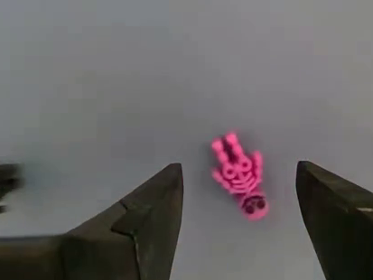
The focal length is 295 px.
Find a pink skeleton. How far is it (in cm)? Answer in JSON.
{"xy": [238, 178], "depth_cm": 11.1}
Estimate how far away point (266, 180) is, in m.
0.122
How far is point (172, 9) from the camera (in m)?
0.107
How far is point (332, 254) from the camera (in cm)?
8.1
